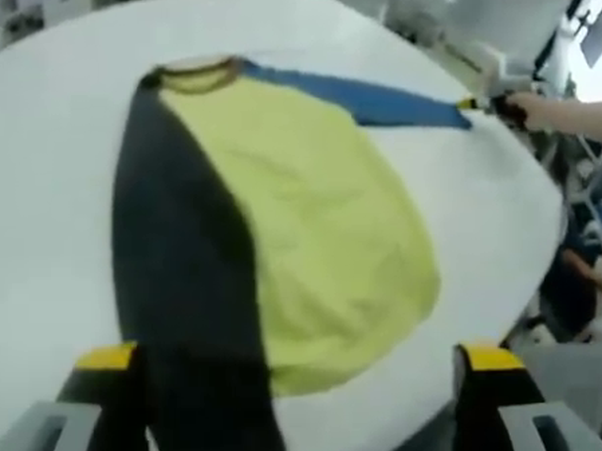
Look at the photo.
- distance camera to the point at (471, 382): 0.074 m
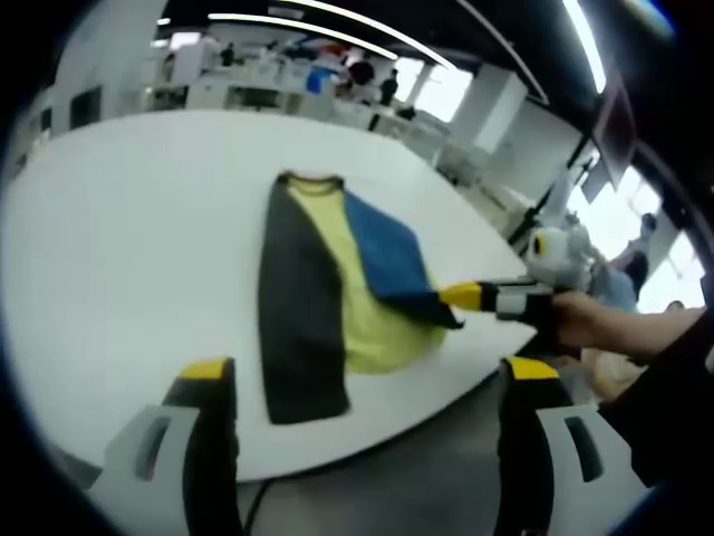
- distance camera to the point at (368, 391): 0.244 m
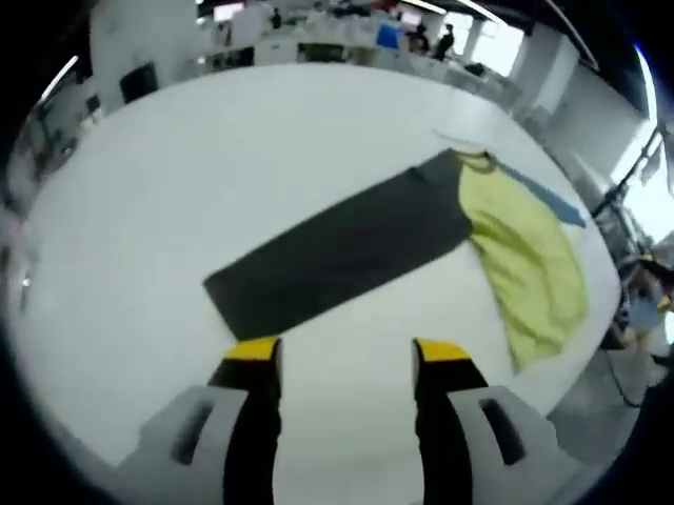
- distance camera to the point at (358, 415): 0.160 m
